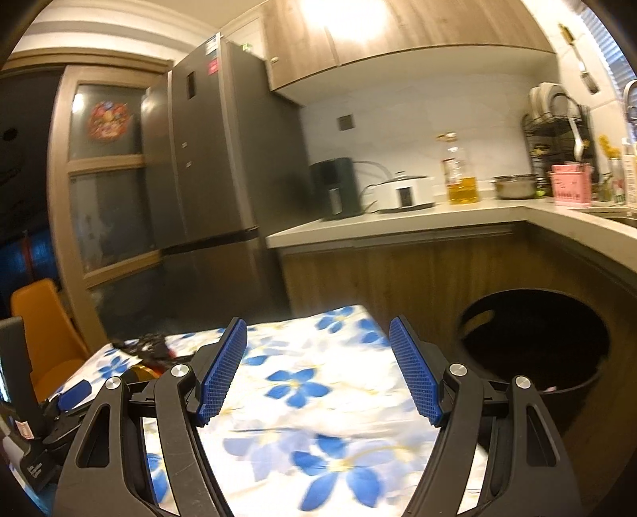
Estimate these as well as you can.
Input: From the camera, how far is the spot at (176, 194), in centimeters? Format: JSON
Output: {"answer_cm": 99.1}
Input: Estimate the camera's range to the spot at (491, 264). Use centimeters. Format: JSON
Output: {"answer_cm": 68.3}
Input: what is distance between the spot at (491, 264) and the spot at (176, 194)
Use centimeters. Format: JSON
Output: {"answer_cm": 132.1}
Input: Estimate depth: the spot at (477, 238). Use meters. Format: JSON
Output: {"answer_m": 0.685}
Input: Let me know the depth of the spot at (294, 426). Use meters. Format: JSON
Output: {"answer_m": 0.236}
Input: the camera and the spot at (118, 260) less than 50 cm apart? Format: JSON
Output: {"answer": false}
